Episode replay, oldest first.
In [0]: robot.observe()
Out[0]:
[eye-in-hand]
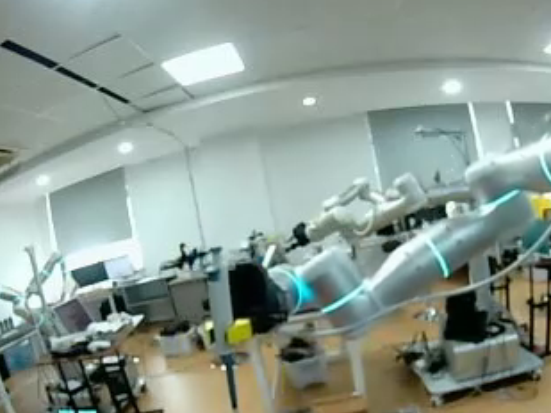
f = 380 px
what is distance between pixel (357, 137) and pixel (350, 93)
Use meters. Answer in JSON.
{"answer_m": 1.03}

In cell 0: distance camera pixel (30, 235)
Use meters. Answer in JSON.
{"answer_m": 5.32}

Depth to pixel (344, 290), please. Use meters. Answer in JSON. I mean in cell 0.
{"answer_m": 0.68}

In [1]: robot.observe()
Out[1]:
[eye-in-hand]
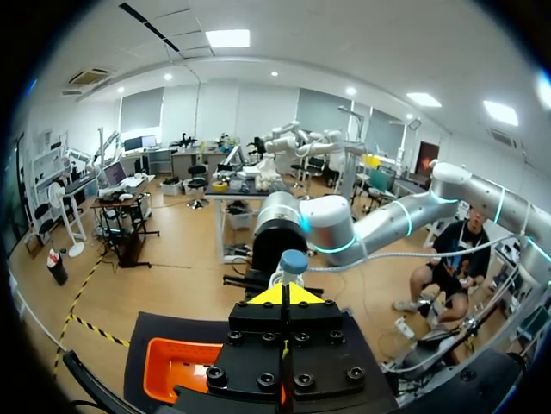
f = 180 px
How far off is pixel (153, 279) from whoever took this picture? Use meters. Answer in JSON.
{"answer_m": 1.31}

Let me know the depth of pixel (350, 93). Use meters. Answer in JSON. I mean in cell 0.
{"answer_m": 4.43}

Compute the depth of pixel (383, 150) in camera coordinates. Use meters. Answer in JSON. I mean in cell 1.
{"answer_m": 5.33}

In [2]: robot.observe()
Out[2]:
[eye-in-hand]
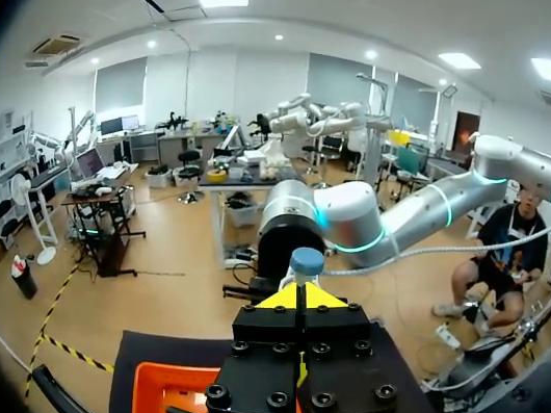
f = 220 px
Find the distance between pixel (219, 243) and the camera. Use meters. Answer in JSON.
{"answer_m": 1.61}

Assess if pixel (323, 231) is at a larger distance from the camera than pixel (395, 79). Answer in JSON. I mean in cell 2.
{"answer": false}

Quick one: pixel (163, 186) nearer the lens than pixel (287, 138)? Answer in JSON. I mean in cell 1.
{"answer": false}

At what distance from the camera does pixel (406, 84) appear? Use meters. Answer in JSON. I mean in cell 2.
{"answer_m": 4.51}

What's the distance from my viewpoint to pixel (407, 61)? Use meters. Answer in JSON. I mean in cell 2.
{"answer_m": 3.07}

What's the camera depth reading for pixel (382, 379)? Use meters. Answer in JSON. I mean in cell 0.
{"answer_m": 2.30}

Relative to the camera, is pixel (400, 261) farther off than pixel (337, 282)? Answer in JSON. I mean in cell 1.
{"answer": true}

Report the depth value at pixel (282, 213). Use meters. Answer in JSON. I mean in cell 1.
{"answer_m": 0.35}

